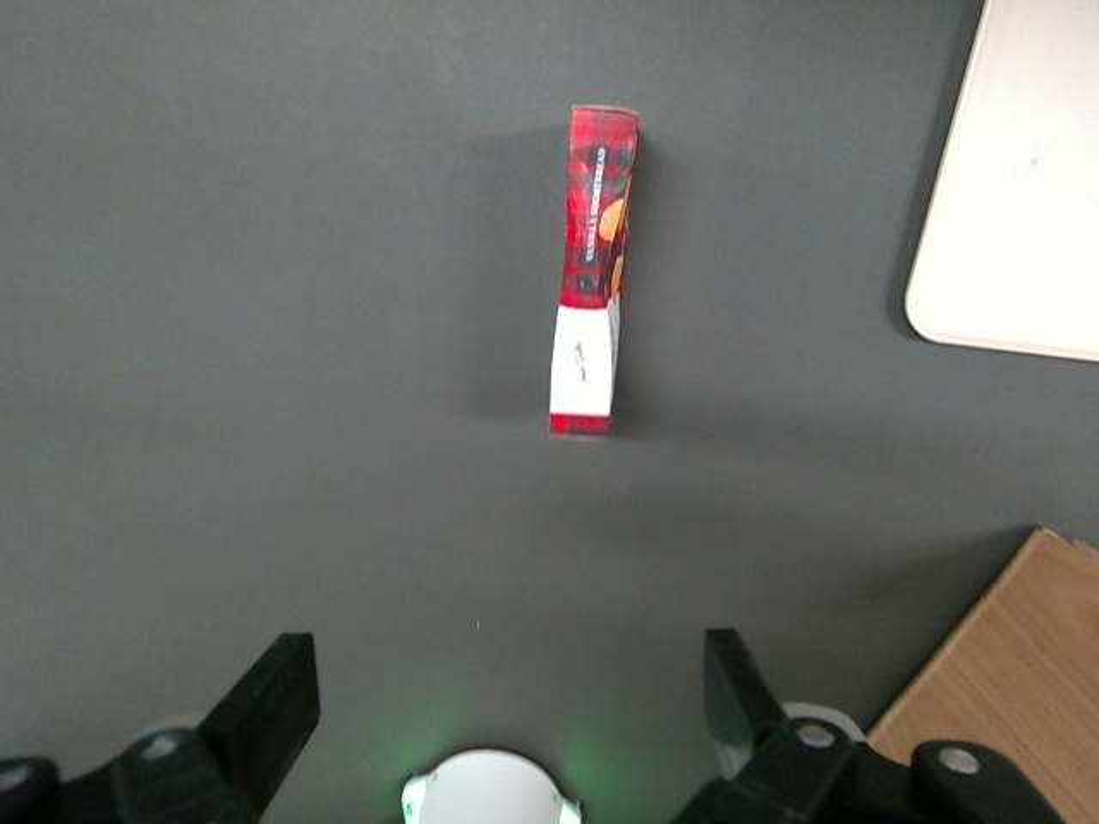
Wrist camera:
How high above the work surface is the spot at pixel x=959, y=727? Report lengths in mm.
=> 80 millimetres
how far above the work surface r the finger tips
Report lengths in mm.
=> 398 millimetres
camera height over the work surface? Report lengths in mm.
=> 536 millimetres
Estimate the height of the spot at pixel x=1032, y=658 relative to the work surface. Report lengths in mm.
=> 85 millimetres
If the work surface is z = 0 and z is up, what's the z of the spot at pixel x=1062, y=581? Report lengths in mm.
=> 58 millimetres
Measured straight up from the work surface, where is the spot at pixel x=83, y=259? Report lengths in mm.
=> 0 millimetres
